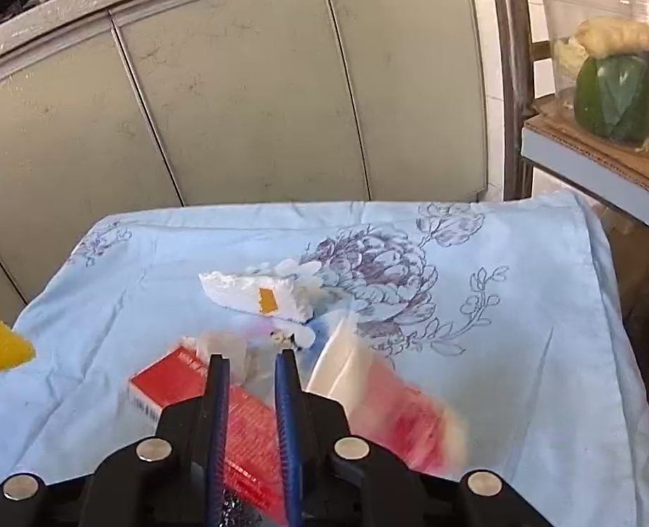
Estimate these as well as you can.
What's the range from the camera to the spot at pixel 161,136 in mm? Roughly is fine. Write numbers in words. Seven hundred twenty-nine millimetres.
Next: depth of the spot at pixel 497,182 minus depth of the spot at pixel 180,73. Answer in mm. Roughly is fine. Write numbers in words. Four hundred thirty-five millimetres.
How far does the spot at pixel 143,239 lie from the point of view of this shot in mm? Roughly is fine. Write numbers in words. Four hundred seventeen millimetres.
What's nearer the camera in this picture, the spot at pixel 30,409 or the spot at pixel 570,379? The spot at pixel 570,379.
If I'm looking through this camera, how far away is the spot at pixel 540,439 in mm? Roughly is fine. Write numbers in words. Two hundred five millimetres.
Straight-line distance, the spot at pixel 570,379 to the spot at pixel 30,409 in mm? Roughly is fine. Write numbers in words. Three hundred eighty millimetres.
